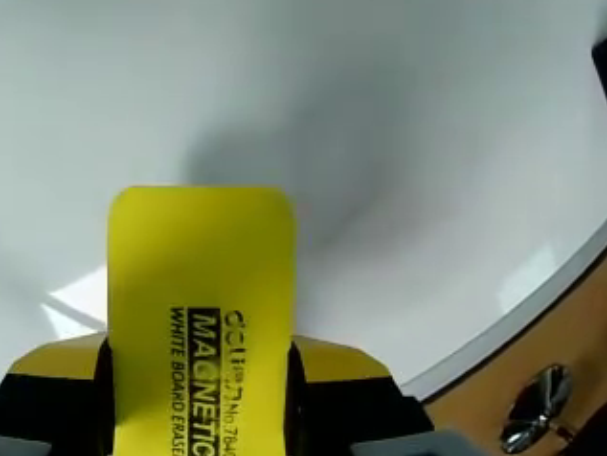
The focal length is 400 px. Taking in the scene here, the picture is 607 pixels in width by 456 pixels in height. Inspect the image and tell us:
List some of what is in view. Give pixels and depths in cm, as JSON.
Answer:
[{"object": "yellow eraser", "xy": [202, 349], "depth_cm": 9.7}]

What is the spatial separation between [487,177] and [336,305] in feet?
0.342

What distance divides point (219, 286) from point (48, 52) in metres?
0.144

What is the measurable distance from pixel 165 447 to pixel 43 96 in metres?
0.157

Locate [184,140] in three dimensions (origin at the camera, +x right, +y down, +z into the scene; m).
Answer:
(-0.051, -0.038, 0.166)

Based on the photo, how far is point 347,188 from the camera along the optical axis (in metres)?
0.185

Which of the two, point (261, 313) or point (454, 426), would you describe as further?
point (454, 426)

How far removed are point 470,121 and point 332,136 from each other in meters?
0.080

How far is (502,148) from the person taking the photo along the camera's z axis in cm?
20.3

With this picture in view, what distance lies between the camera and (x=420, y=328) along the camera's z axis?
0.202 m

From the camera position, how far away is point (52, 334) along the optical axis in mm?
161

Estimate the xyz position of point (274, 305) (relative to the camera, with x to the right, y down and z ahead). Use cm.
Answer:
(-0.7, 2.0, 10.2)

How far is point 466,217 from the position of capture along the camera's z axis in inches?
7.92

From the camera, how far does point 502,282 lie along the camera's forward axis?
21.2cm

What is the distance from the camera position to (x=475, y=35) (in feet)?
0.638

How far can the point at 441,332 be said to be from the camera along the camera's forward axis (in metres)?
0.205

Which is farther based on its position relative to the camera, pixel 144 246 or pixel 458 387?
pixel 458 387

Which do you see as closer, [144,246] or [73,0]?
[144,246]
